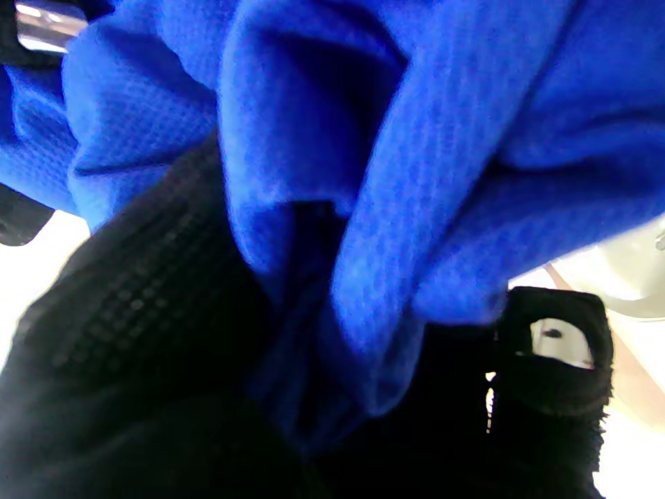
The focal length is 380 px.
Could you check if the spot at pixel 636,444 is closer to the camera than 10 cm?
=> no
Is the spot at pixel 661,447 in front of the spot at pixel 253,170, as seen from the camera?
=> no
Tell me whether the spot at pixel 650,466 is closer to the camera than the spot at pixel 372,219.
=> no
